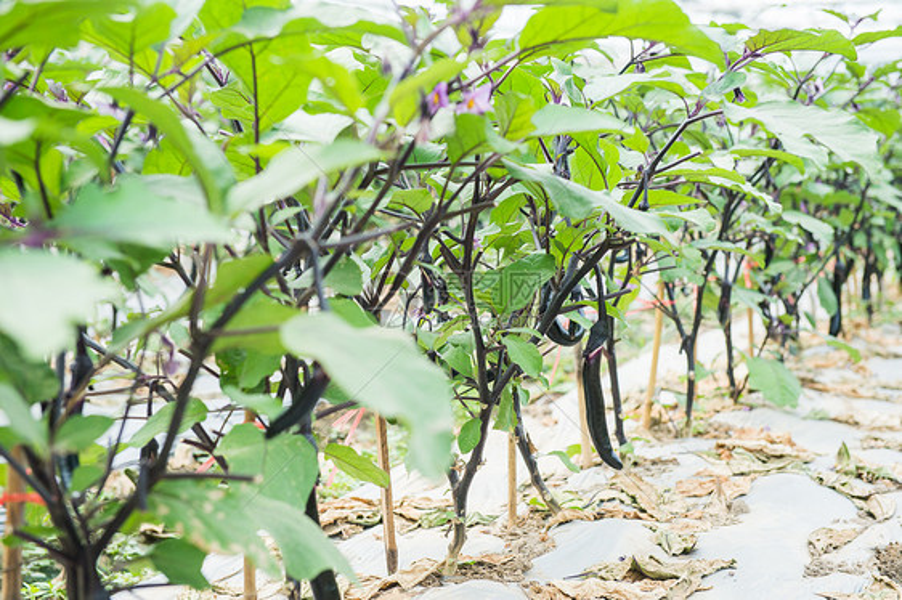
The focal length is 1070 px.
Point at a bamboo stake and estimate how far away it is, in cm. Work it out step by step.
Location: (387, 498)
Opposite edges: (381, 416), (392, 573)
Size in the image = sqrt((392 - 381)^2 + (573 - 416)^2) = 157 px
True size ≈ 26.6 cm
Depth = focal length * true size / size in the image = 1070 * 26.6 / 157 = 181.3 cm
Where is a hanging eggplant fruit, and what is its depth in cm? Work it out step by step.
Location: (596, 389)
Opposite edges: (599, 302), (609, 466)
Size in the image = sqrt((609 - 599)^2 + (466 - 302)^2) = 164 px
True size ≈ 29.9 cm
Depth = focal length * true size / size in the image = 1070 * 29.9 / 164 = 195.1 cm
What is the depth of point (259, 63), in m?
1.218
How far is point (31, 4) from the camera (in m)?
1.031
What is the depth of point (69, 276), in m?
0.922
